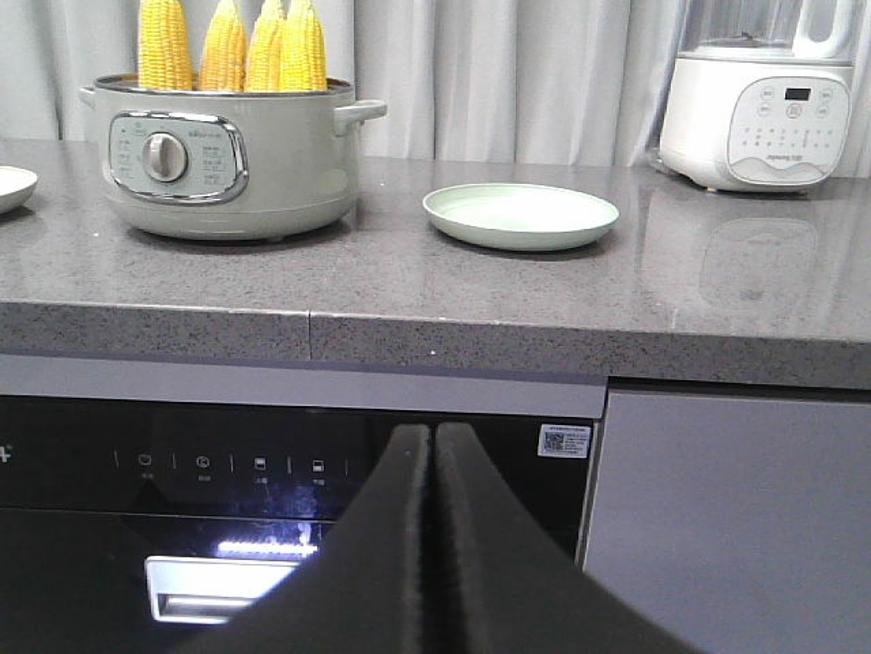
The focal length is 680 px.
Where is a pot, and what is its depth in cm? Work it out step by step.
Position in the image: (198, 164)
Opposite edges: (100, 155), (357, 161)
Size in the image = √((357 - 100)² + (161 - 155)²) = 257 px
Actual size ≈ 22.7 cm
Distance = focal length · actual size / size in the image = 680 · 22.7 / 257 = 60.1 cm
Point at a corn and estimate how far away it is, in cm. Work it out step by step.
Position in the image: (165, 55)
Opposite edges: (139, 44), (187, 44)
Size in the image = 187 - 139 = 48 px
Actual size ≈ 4.5 cm
Distance = focal length · actual size / size in the image = 680 · 4.5 / 48 = 63.8 cm
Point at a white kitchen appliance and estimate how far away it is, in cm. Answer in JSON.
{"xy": [757, 112], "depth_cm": 83.4}
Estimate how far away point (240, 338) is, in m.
0.50
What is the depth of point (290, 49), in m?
0.69
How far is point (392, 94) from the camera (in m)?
1.06
